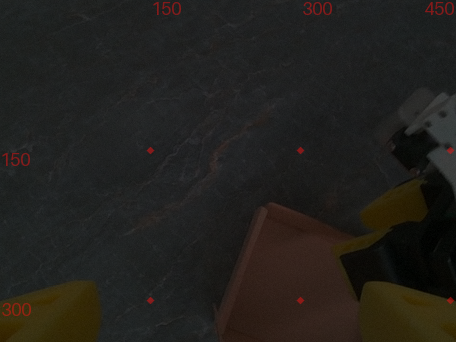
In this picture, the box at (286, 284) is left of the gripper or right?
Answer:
Right.
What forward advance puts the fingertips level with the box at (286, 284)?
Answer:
Approximately 174 millimeters.
